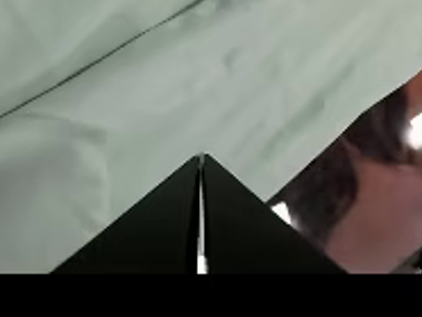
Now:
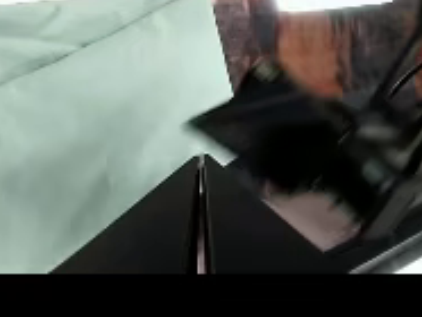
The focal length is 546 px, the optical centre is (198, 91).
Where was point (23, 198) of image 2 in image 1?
out of view
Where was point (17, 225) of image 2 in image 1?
out of view
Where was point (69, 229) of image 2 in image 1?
out of view
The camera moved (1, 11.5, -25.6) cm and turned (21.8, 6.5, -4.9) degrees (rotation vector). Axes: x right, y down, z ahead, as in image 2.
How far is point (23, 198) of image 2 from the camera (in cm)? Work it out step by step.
Same point in image 1: out of view, so can't triangulate
Estimated depth ≈ 42.5 cm
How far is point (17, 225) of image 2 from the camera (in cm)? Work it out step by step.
Same point in image 1: out of view, so can't triangulate
Estimated depth ≈ 42.2 cm
